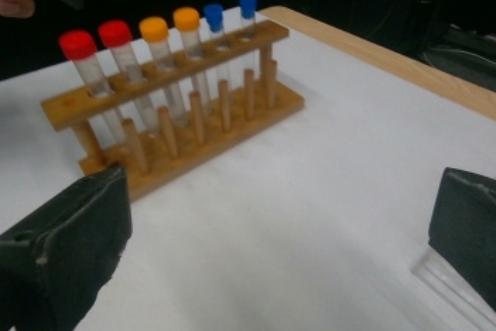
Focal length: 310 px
**Question:** If the image's left-right axis were kept as is, which side of the red cap at 77,43 would the orange cap at 154,24 be on: right or left?
**Answer:** right

**Question:** Which side of the red cap at 77,43 do I nudge, right or left, so it ends up farther from the middle of the image?
**Answer:** right

**Question:** Does a tool sliding straight from the orange cap at 154,24 to the blue cap at 248,13 move toward the image's left edge?
**Answer:** no

